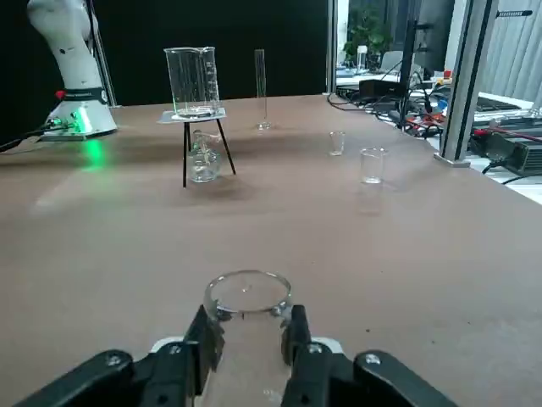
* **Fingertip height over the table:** 124 mm
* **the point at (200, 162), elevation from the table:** 39 mm
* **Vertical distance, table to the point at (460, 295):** 0 mm
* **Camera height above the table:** 240 mm
